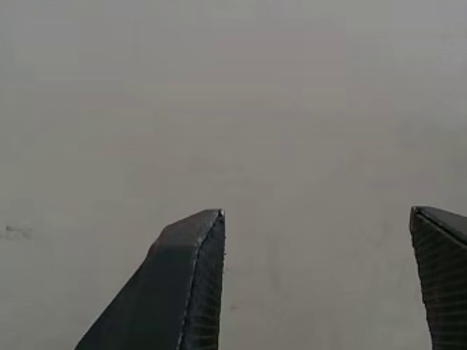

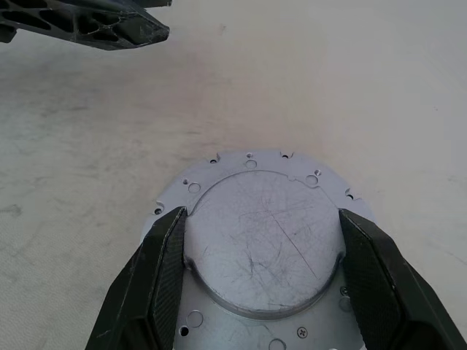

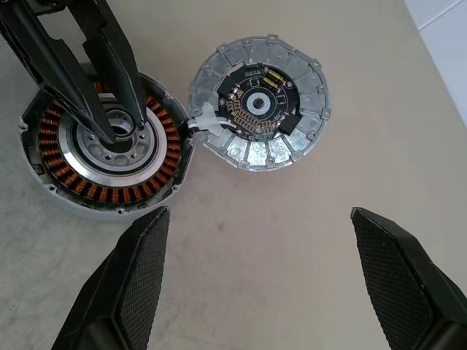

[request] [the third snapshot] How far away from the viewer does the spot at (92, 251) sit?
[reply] 16.3 centimetres
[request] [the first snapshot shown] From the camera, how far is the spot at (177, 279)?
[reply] 7.3 centimetres
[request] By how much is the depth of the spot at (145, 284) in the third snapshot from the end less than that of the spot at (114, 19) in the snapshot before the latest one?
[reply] 6.2 centimetres
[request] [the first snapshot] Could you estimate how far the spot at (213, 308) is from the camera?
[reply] 8.6 centimetres
